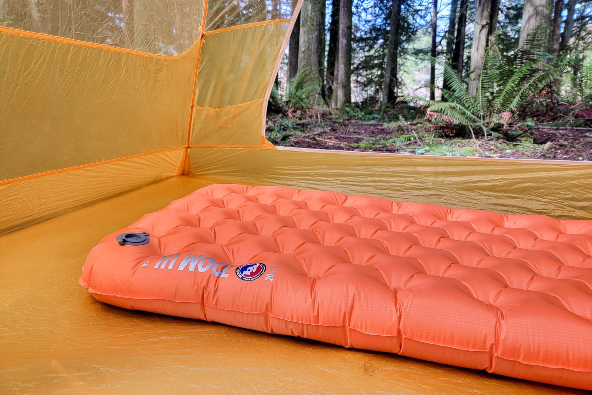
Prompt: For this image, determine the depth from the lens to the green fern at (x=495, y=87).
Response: Around 13.3 ft.

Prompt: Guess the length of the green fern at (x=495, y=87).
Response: Around 4.6 ft.

